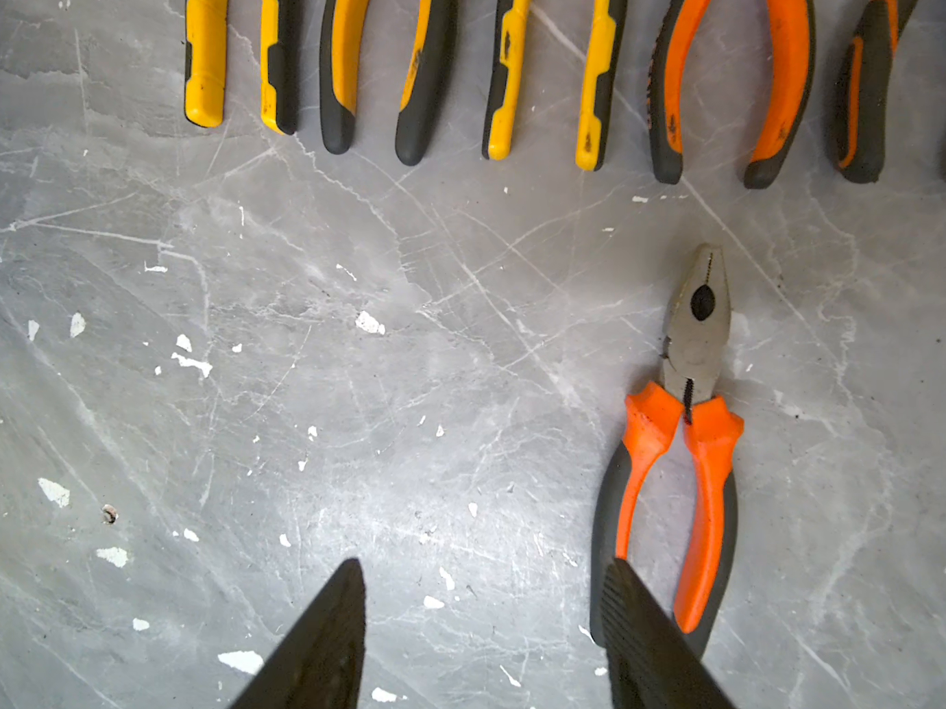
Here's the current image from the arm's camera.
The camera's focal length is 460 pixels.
Euclidean distance to the orange-handled long-nose pliers at (791, 81) from fingertips ... 192 millimeters.
in-hand camera vertical offset from the gripper axis to the yellow-handled pliers at (498, 118) ... 73 millimeters up.
remaining stroke from the fingertips to the yellow-handled pliers at (498, 118) ... 142 millimeters.
left/right shift for the yellow-handled pliers at (498, 118) ... 9 millimeters right.
